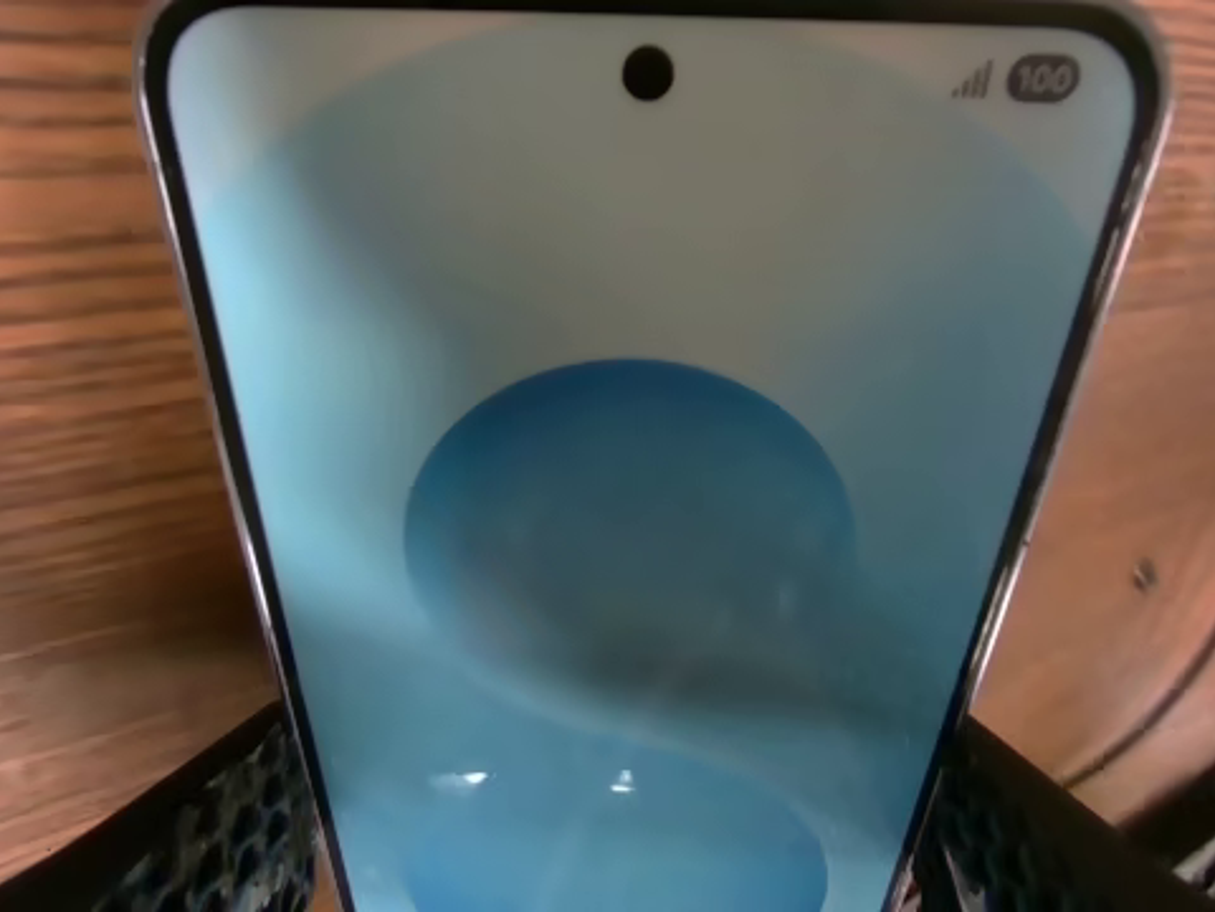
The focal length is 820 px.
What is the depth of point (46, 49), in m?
0.060
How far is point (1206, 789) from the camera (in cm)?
48.8
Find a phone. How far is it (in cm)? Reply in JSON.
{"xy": [649, 267], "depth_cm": 6.5}
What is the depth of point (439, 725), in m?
0.088
